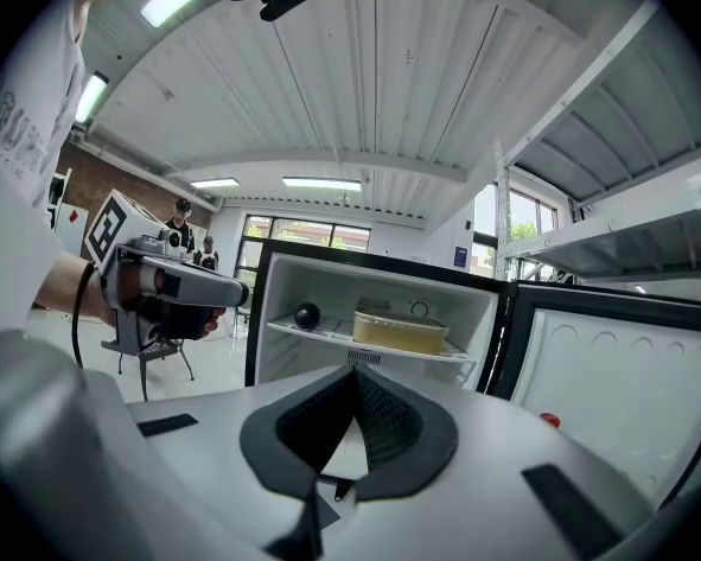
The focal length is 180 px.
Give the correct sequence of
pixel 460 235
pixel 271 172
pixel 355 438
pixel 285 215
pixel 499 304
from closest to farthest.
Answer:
pixel 499 304 → pixel 355 438 → pixel 271 172 → pixel 460 235 → pixel 285 215

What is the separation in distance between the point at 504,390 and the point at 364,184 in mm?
3204

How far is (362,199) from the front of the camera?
11.236 feet

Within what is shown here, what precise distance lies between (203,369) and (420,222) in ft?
14.67

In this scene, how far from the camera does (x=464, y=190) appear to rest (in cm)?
195.3

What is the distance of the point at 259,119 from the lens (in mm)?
1551

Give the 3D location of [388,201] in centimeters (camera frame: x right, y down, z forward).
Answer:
(73.3, -154.6, 325.7)

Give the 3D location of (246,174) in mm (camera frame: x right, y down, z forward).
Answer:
(-2073, -2063, 2946)

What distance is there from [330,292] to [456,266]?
409.6 cm

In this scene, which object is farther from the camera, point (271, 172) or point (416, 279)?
point (271, 172)

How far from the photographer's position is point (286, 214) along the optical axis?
13.795 feet

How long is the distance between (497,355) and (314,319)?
0.962 ft

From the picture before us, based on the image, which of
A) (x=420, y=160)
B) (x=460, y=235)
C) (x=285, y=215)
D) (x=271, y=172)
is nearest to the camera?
(x=420, y=160)

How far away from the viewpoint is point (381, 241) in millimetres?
3894

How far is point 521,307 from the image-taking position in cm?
19.3

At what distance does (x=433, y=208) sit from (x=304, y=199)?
2.85 metres

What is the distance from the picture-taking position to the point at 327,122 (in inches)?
58.78

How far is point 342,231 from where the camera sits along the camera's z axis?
410.8cm

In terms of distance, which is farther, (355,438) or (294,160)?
(294,160)

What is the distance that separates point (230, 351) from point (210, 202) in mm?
4184

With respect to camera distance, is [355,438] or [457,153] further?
[457,153]

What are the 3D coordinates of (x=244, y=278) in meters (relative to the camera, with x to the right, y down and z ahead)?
(-2.854, -0.052, 4.473)

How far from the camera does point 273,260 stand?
0.919 feet
